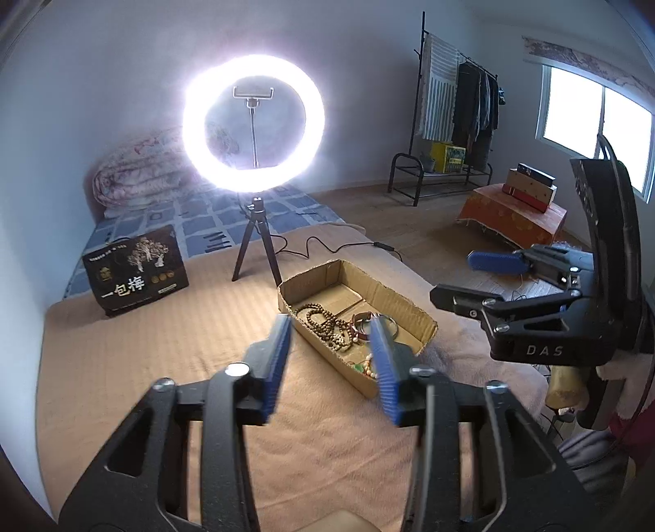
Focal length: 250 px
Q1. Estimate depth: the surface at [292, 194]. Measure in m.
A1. 1.09 m

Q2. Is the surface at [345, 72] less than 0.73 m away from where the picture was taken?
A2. No

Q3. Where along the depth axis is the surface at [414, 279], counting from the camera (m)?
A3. 0.61 m

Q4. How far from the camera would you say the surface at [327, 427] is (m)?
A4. 0.30 m

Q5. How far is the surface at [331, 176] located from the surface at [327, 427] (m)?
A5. 1.94 m

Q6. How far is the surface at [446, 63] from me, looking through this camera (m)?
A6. 1.48 m

